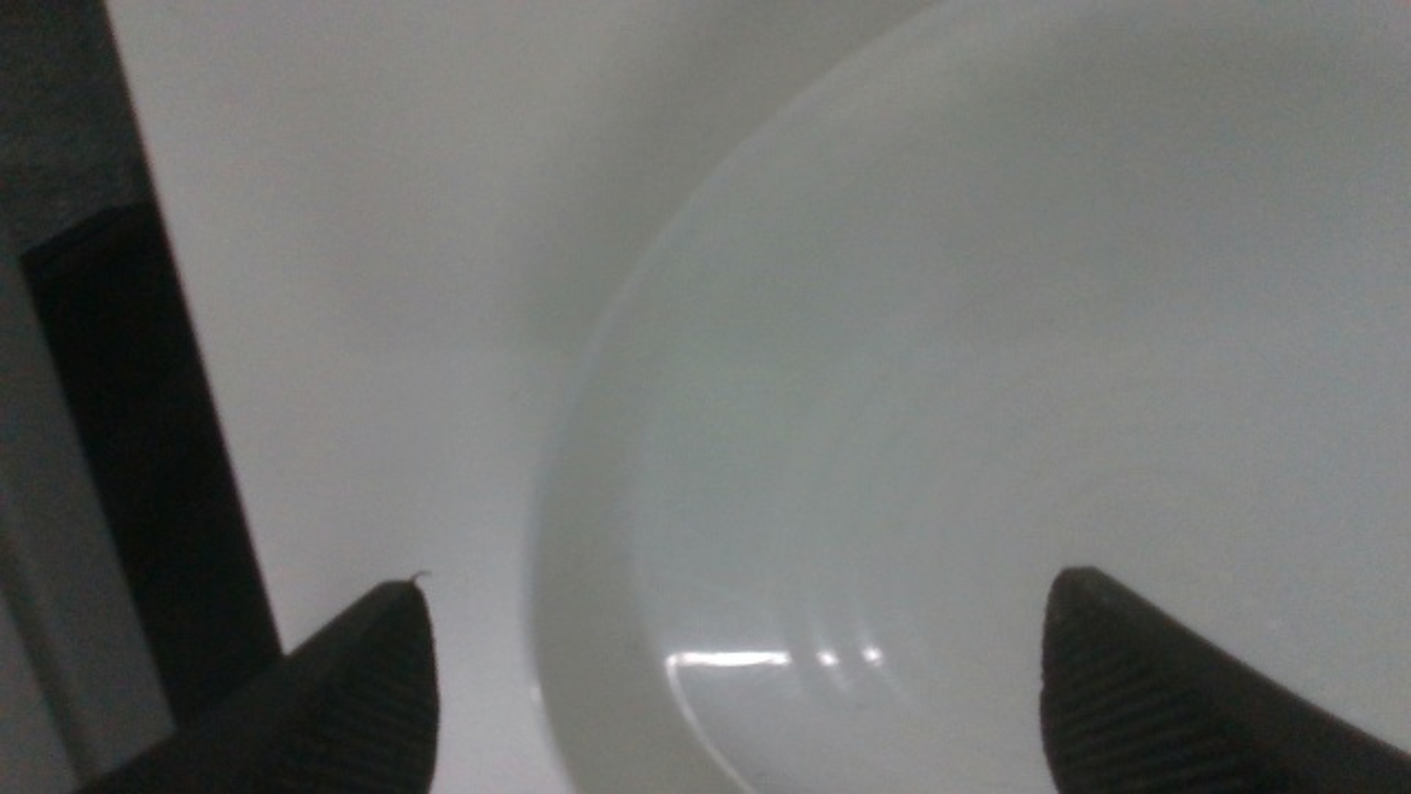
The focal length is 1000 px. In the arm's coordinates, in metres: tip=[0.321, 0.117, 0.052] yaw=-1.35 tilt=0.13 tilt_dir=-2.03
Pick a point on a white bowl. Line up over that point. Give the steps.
White bowl: pixel (1002, 349)
Going straight down, the gripper lands at: (704, 494)
Offset right in the picture ≈ 0.044 m
Offset up in the picture ≈ 0.022 m
Picture right, in the arm's axes = (cos(yaw), sin(yaw)) = (cos(-1.35), sin(-1.35)) = (0.219, -0.976)
Picture up, in the arm's axes = (-sin(yaw), cos(yaw)) = (0.976, 0.219)
Move = offset right · picture right + offset up · picture up = 0.044 · (0.219, -0.976) + 0.022 · (0.976, 0.219) = (0.031, -0.038) m
Target = tip + move = (0.321, 0.117) + (0.031, -0.038) = (0.352, 0.079) m
Distance to move = √(0.031² + (-0.038)²) = 0.049 m
Lined up before moving (within 0.02 m)? 0.049 ≥ 0.02, so no
